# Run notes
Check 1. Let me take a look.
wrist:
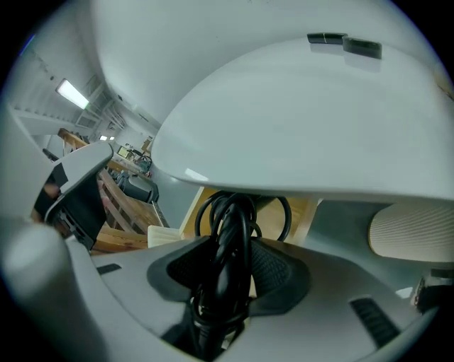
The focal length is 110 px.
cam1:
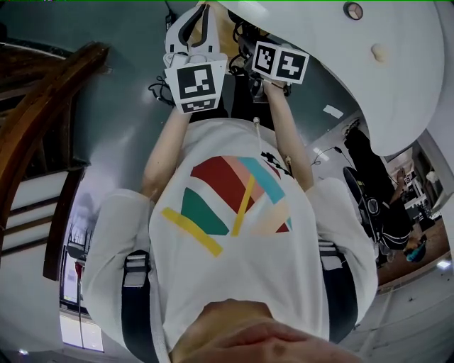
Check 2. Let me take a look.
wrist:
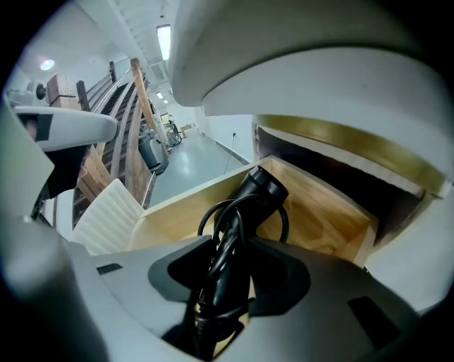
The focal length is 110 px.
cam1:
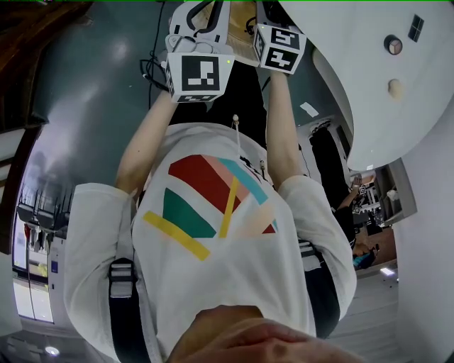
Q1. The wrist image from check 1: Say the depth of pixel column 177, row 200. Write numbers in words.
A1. One hundred thirty-nine centimetres

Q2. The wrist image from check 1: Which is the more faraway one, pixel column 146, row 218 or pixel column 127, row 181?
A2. Pixel column 127, row 181

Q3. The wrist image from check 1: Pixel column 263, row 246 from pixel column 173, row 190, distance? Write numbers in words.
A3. One hundred seventy-three centimetres

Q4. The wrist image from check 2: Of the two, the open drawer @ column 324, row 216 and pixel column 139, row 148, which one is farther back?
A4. Pixel column 139, row 148

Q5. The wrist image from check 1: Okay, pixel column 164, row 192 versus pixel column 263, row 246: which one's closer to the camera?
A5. Pixel column 263, row 246

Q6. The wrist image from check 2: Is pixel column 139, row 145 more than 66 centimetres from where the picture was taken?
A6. Yes

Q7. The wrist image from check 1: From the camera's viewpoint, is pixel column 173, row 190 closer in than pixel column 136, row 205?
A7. No

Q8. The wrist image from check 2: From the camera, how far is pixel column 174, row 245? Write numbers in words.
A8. Seven centimetres

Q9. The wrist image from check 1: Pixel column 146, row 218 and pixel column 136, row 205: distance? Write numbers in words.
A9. Twenty-eight centimetres

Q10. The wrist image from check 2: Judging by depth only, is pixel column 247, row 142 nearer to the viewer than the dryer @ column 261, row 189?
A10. No

